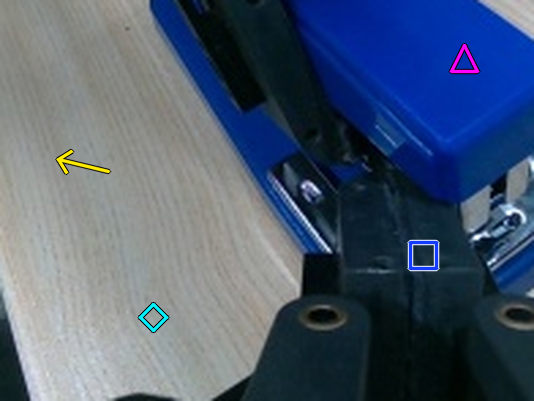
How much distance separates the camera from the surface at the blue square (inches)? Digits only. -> 2.6
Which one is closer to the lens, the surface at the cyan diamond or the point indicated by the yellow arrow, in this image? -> surface at the cyan diamond
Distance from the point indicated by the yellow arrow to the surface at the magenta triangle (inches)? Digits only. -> 4.9
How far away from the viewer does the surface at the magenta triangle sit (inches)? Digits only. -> 3.1
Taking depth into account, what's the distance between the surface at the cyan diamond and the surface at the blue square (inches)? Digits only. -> 3.3
